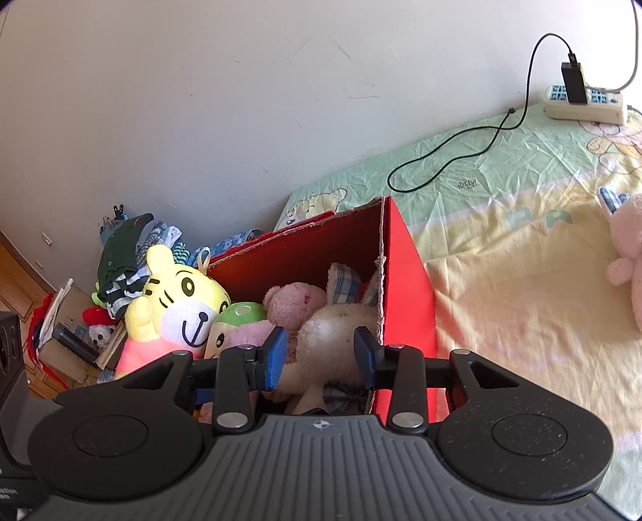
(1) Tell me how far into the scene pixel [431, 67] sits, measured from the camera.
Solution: 0.437 m.
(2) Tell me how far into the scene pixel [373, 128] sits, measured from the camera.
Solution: 0.551 m.
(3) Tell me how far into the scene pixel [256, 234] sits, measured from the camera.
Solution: 0.715 m.
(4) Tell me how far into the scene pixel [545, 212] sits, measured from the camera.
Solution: 0.274 m.
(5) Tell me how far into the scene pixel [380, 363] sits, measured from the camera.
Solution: 0.098 m.
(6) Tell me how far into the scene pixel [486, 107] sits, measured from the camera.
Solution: 0.462 m.
